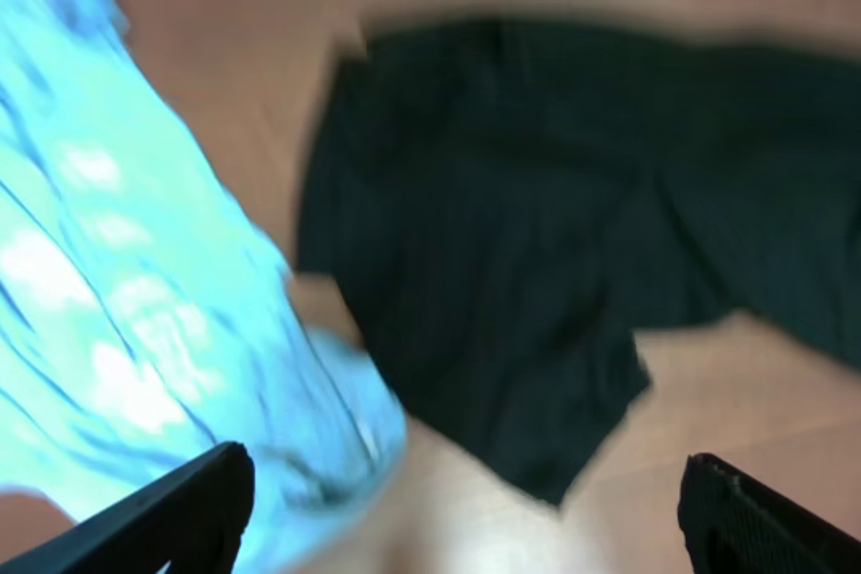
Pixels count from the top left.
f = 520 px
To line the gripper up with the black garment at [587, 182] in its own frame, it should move 10 centimeters to the right and 4 centimeters down.
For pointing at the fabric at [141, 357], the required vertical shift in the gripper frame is down.
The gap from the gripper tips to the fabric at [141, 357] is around 41 centimeters.
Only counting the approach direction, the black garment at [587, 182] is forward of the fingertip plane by 36 centimeters.
